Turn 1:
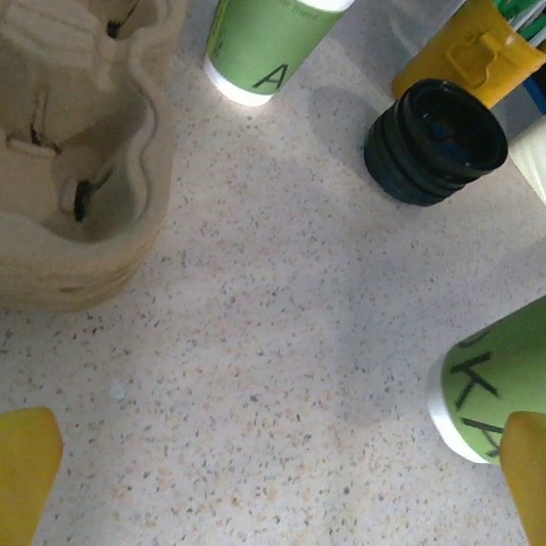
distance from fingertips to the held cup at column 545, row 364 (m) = 0.13
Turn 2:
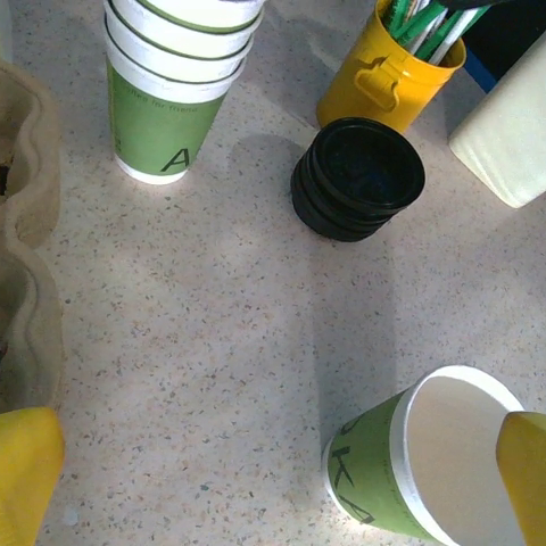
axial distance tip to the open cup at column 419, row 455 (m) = 0.08
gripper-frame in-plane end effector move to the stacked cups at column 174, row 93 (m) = 0.06 to the left, 0.05 up
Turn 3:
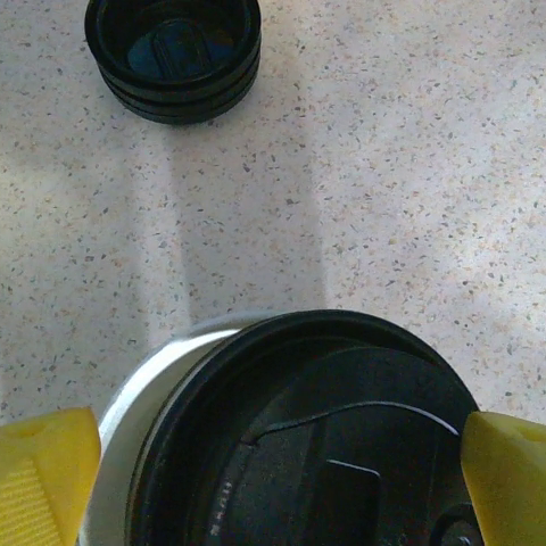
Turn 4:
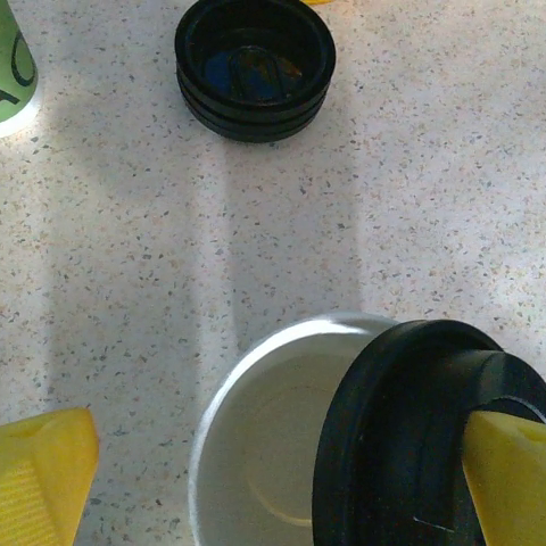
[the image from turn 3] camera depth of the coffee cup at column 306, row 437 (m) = 0.09
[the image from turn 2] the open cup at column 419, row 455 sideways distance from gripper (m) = 0.07 to the right
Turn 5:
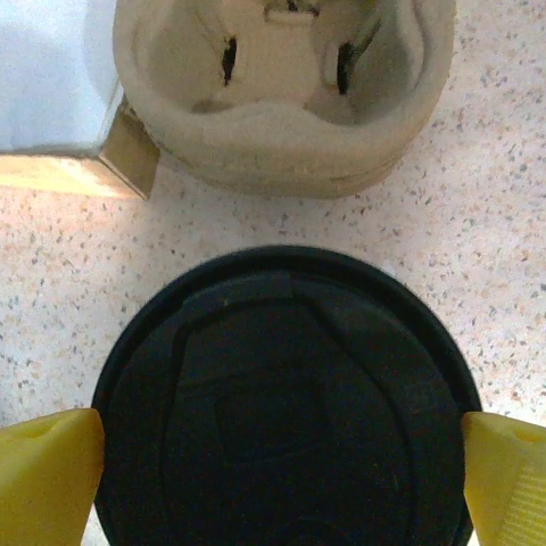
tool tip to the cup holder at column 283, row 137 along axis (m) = 0.07
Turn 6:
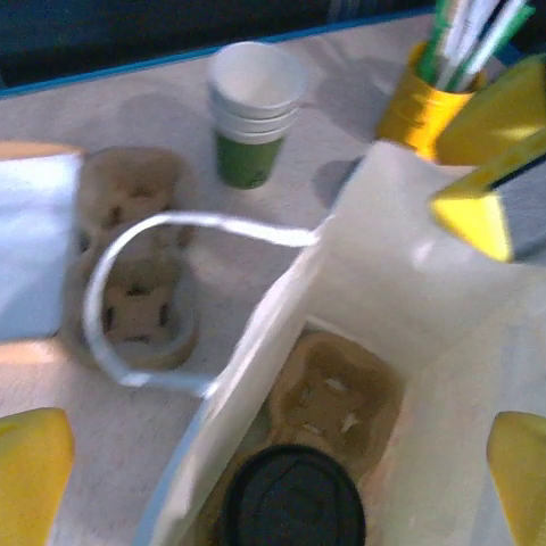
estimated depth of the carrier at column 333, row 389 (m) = 0.41
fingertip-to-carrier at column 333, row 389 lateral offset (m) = 0.05 to the right
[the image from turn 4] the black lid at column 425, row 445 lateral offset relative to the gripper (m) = 0.03 to the right
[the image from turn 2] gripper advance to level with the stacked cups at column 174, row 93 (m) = 0.20
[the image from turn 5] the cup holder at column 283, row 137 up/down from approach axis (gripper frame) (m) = 0.05 up
